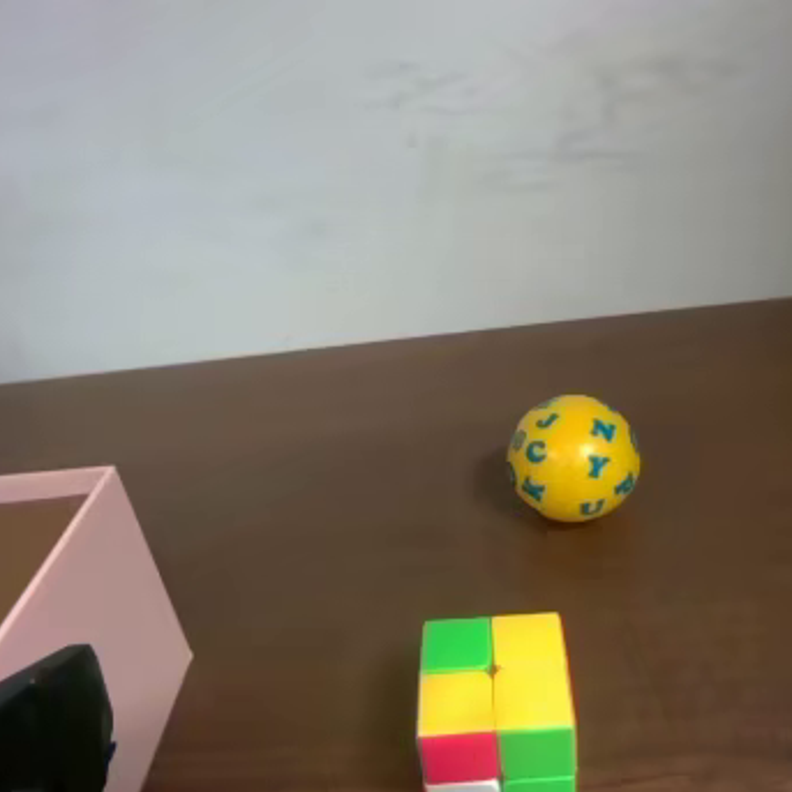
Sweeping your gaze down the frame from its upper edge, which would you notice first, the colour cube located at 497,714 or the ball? the ball
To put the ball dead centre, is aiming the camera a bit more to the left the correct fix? no
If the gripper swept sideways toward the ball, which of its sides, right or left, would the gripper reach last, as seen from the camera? right
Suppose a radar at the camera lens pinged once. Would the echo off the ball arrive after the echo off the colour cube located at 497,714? yes
